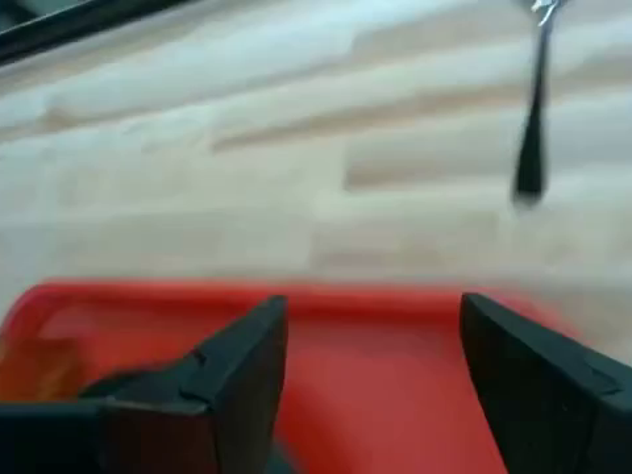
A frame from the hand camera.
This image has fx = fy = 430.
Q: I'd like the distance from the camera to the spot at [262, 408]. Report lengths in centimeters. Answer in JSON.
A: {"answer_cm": 8.2}
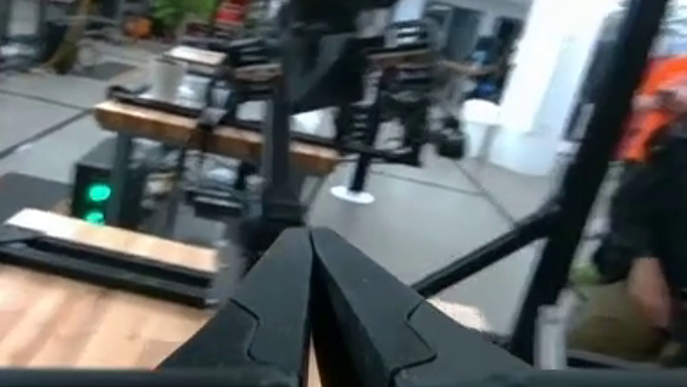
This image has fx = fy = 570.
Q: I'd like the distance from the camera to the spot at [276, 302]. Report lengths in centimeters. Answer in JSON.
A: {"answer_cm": 7.4}
